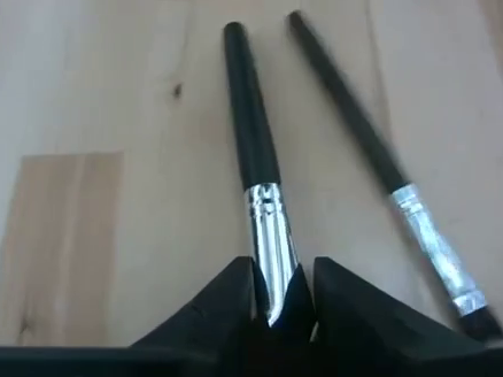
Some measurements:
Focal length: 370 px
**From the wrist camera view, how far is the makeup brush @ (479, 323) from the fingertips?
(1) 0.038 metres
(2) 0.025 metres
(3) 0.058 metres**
3

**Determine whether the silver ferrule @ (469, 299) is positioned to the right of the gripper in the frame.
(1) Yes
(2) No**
1

